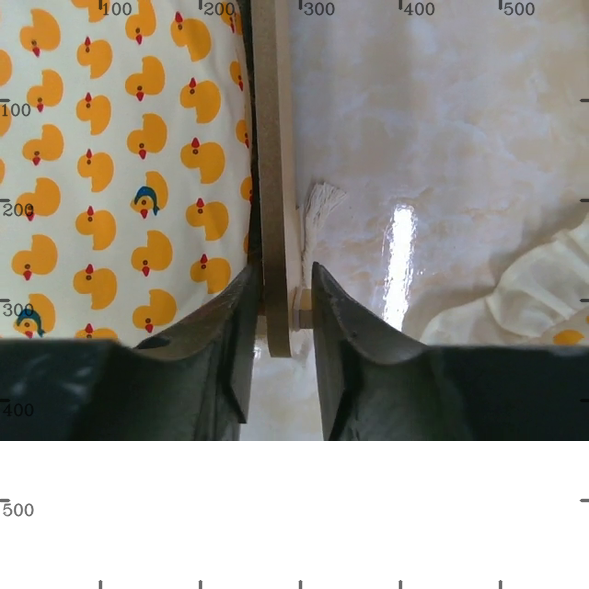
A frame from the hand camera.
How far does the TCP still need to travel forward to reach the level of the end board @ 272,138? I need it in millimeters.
~28 millimeters.
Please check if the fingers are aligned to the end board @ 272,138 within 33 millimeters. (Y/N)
N.
